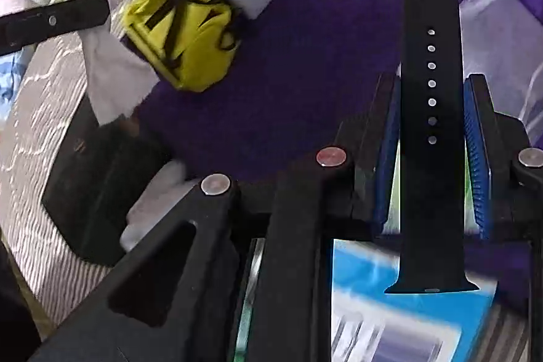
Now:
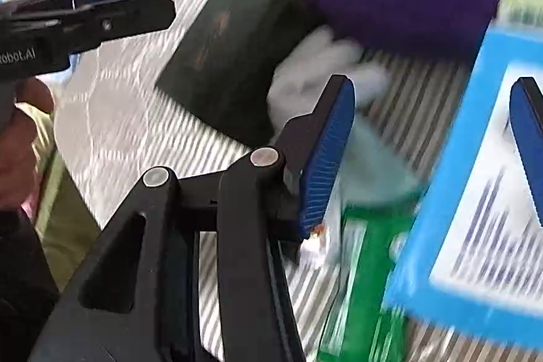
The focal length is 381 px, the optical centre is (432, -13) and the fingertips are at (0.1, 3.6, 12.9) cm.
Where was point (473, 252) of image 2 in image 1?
out of view
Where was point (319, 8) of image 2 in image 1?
[166, 142]
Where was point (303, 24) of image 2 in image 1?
[152, 157]
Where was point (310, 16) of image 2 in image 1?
[159, 149]
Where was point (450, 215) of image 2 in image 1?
out of view
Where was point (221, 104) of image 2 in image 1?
[84, 237]
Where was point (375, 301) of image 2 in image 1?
out of view
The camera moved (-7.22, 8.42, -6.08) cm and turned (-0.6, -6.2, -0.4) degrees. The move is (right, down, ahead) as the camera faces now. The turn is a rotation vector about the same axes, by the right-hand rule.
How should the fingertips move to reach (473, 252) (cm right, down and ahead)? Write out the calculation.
Same point in image 1: out of view, so can't triangulate
Depth by eye ≈ 13.4 cm
Right of the camera ≈ 1.8 cm
Down from the camera ≈ 11.4 cm
Offset = (right, down, depth) - fingertips = (1.8, 11.4, 13.4) - (0.1, 3.6, 12.9) = (1.7, 7.8, 0.5) cm
Would closing now pinch that exact spot? no
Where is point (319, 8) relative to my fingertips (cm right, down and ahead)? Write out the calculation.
Same point in image 1: (166, 142)
Lens distortion: too large to triangulate
Depth by eye ≈ 27.2 cm
Right of the camera ≈ -8.4 cm
Down from the camera ≈ 1.5 cm
Offset = (right, down, depth) - fingertips = (-8.4, 1.5, 27.2) - (0.1, 3.6, 12.9) = (-8.5, -2.1, 14.3) cm
Would closing now pinch that exact spot? no
